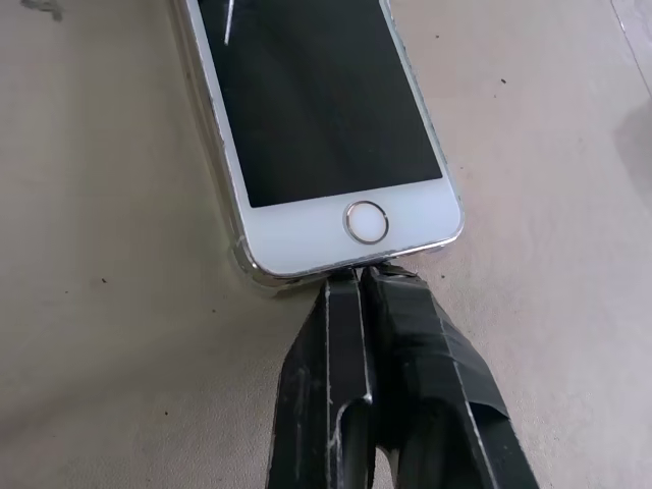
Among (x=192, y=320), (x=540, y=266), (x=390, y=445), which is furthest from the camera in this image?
(x=540, y=266)

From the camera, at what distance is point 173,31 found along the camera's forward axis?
10.5 centimetres

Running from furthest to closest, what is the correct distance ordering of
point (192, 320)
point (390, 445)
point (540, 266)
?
1. point (540, 266)
2. point (192, 320)
3. point (390, 445)

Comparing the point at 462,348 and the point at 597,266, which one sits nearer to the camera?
the point at 462,348

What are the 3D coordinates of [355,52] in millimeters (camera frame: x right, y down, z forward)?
(9, -51, 107)

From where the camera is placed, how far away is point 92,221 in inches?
3.49

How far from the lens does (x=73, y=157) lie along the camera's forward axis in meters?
0.091

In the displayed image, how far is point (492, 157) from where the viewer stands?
133mm

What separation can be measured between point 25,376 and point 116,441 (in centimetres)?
2.2

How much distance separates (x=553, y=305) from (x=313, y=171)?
0.088 m

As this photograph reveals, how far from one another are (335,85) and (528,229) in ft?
0.254

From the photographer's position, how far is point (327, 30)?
107 mm

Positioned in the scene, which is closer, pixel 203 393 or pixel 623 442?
pixel 203 393

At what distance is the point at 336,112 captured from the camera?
10.0 centimetres

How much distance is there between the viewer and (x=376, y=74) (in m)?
0.107

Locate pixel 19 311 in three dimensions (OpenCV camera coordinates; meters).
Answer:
(-0.061, 0.014, 0.080)

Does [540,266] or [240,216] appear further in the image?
[540,266]

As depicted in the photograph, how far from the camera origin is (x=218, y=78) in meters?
0.092

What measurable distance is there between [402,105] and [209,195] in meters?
0.056

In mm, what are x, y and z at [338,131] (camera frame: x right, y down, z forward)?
(4, -27, 98)

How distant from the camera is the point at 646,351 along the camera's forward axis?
0.129 m

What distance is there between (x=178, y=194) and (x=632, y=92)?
192 mm

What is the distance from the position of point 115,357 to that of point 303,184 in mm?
54
